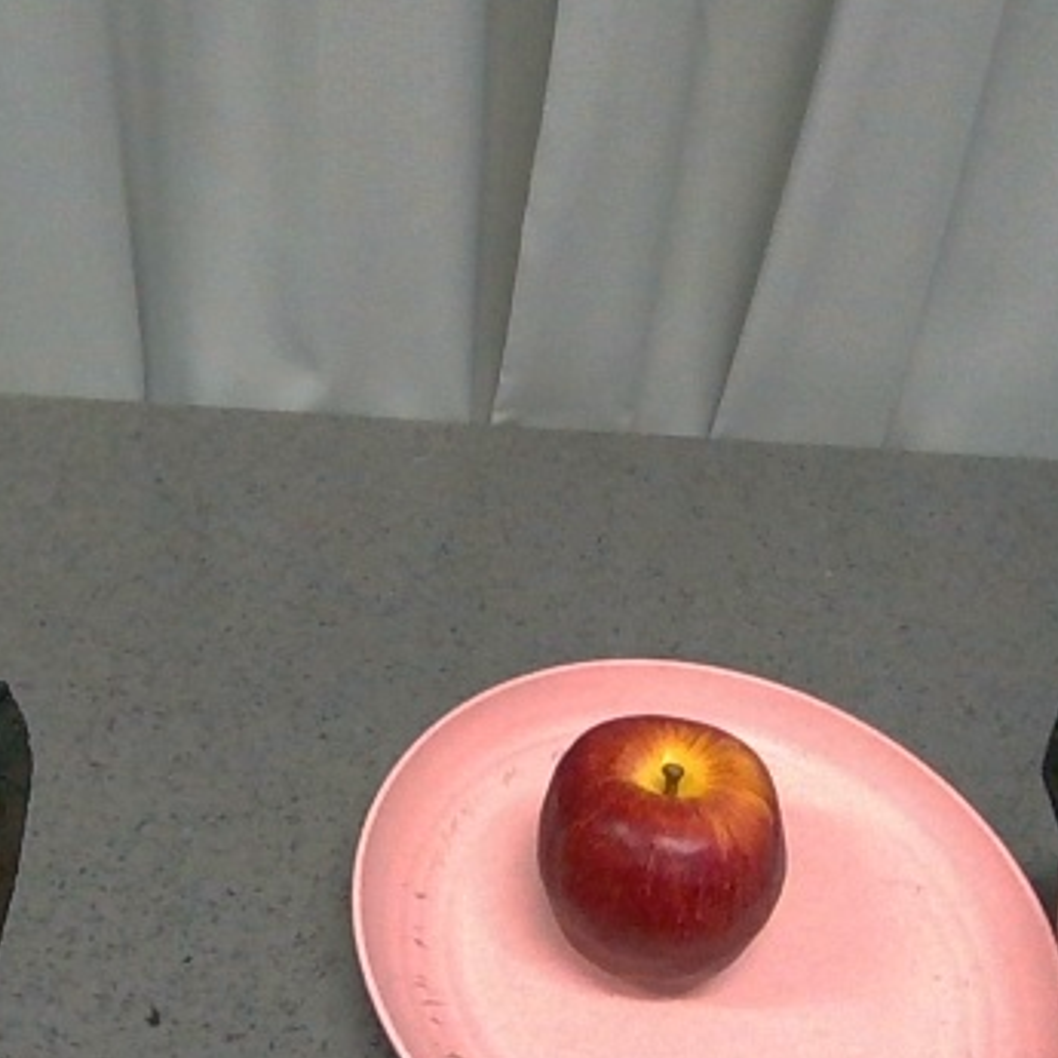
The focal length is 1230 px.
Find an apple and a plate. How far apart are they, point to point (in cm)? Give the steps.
Apple: at (663, 857), depth: about 35.5 cm
Plate: at (881, 1056), depth: about 37.8 cm
Offset in the image plane: about 10.1 cm
Depth offset = 37.8 - 35.5 = 2.3 cm
Distance = sqrt(offset in the image plane^2 + depth offset^2) = sqrt(10.1^2 + 2.3^2) = 10.4 cm
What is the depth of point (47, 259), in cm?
66.2
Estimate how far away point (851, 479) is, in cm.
67.9
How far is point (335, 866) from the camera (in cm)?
43.6
